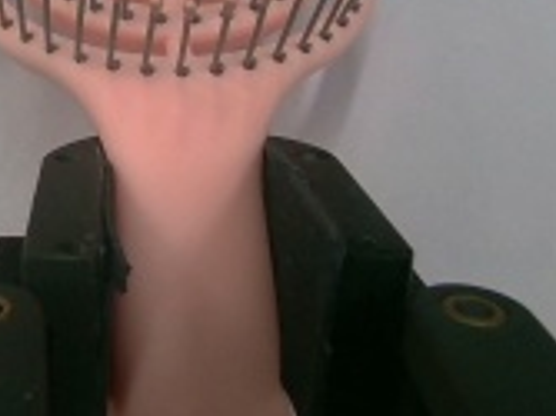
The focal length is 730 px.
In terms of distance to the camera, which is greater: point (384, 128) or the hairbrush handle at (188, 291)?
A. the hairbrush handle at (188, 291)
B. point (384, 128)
B
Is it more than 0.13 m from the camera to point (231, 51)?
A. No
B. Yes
A
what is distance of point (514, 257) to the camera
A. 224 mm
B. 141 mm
B
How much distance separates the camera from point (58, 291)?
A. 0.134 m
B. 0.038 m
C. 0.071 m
C
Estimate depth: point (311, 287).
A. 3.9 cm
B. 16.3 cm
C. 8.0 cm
C
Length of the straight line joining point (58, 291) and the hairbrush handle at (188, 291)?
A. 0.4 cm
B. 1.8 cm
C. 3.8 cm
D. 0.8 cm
B
